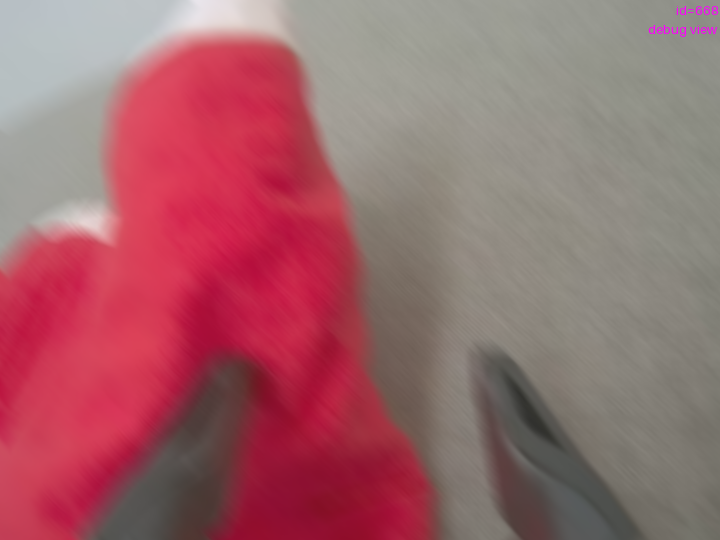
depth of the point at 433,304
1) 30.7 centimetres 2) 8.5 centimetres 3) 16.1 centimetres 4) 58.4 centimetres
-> 3) 16.1 centimetres
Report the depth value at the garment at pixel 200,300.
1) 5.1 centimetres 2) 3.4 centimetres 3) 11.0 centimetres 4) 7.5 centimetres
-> 3) 11.0 centimetres
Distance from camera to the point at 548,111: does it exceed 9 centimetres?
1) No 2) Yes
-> 2) Yes
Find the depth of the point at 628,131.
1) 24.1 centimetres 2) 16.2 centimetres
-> 2) 16.2 centimetres
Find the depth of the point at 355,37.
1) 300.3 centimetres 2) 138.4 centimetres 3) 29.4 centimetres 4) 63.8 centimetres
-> 3) 29.4 centimetres
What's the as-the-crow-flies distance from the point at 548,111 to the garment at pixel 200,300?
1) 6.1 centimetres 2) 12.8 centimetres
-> 2) 12.8 centimetres
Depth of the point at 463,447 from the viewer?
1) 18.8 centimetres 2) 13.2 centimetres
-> 2) 13.2 centimetres
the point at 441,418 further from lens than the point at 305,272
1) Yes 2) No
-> 1) Yes
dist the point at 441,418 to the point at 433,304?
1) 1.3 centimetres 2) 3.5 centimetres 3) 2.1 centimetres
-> 2) 3.5 centimetres
